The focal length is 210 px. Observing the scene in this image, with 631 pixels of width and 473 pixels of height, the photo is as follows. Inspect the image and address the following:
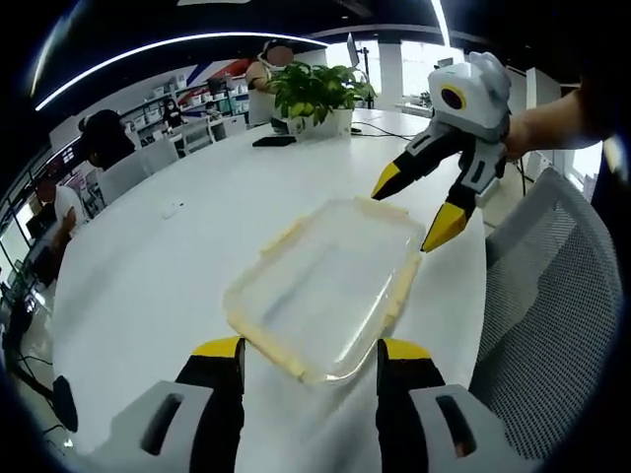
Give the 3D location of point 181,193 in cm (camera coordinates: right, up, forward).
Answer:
(-35.2, 13.4, 46.9)

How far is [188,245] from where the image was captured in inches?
11.72

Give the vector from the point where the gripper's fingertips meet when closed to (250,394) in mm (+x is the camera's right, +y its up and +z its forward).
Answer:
(-51, -80, 16)

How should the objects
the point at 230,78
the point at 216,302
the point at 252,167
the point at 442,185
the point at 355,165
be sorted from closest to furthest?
the point at 216,302 < the point at 442,185 < the point at 355,165 < the point at 252,167 < the point at 230,78

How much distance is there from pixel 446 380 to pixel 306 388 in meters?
0.126

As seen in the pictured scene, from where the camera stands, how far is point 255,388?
0.473 ft

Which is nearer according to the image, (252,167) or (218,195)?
(218,195)

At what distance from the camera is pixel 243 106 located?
156.54 inches

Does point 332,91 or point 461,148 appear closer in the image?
point 461,148

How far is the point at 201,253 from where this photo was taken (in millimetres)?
282

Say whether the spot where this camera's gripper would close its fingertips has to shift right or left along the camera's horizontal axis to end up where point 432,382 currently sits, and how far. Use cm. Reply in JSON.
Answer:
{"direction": "right", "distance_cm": 4.9}

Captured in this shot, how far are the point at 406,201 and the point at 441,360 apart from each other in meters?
0.274

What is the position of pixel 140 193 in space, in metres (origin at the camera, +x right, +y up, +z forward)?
(-0.649, 0.188, 0.569)

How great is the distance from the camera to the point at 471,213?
0.138 meters

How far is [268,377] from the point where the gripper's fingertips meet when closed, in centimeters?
8.1

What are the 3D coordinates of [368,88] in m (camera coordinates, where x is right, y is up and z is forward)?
(0.203, 0.571, 0.592)

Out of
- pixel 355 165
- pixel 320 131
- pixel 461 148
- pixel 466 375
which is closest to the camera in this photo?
pixel 466 375

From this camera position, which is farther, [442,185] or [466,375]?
[442,185]

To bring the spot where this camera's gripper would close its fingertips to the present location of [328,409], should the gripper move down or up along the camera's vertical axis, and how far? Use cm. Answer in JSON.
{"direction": "down", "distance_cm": 8.3}

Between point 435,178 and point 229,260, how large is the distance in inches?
18.18

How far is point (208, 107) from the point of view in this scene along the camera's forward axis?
401.7 centimetres

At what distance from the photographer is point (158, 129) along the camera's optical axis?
3622 mm

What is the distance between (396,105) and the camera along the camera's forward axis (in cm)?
265.7

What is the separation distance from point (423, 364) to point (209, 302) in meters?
0.223

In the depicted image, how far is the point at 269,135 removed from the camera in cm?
85.4

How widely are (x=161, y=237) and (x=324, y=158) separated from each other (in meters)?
0.440

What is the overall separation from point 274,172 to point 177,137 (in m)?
2.961
